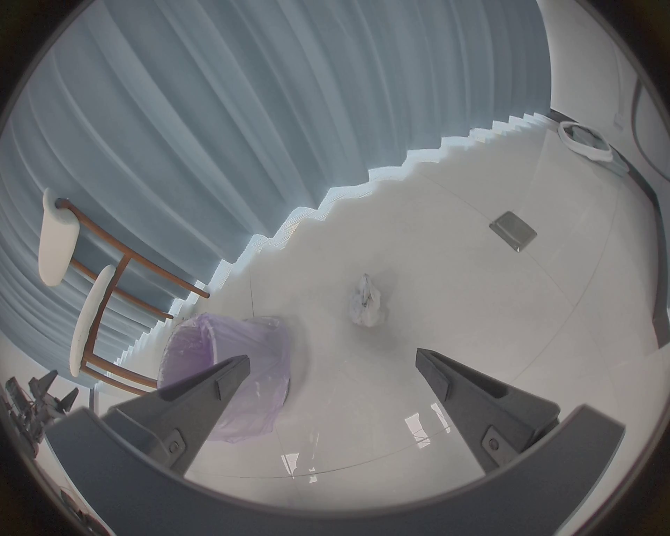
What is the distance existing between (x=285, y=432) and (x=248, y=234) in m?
0.731

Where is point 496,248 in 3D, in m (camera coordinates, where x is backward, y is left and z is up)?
(-0.383, -0.438, 0.054)

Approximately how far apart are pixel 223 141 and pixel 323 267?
20.13 inches

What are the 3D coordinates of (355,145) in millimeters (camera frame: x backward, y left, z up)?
(-549, -75, 423)

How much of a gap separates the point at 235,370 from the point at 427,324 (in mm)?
399

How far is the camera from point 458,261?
0.412m

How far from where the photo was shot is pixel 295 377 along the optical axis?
41.1cm

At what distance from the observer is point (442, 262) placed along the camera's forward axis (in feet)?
1.401

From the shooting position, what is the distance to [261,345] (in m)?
0.315

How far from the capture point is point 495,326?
0.303 metres

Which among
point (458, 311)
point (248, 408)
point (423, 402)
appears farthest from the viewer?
point (458, 311)

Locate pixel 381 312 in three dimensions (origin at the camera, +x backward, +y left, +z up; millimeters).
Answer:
(-414, -113, -104)

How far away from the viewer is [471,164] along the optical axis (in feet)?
1.877

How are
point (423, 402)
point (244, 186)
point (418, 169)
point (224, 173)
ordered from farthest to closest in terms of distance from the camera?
point (418, 169), point (244, 186), point (224, 173), point (423, 402)

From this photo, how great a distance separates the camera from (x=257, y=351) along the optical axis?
297mm

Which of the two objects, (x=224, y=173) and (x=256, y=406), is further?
(x=224, y=173)

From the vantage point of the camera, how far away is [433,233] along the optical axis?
0.482 metres

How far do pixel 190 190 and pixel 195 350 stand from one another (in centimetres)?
51.1

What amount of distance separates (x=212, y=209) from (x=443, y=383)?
76.5cm

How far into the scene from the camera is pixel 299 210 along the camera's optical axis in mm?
768

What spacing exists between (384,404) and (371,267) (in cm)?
34.2

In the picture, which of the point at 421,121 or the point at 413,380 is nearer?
the point at 413,380

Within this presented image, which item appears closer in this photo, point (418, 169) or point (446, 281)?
point (446, 281)
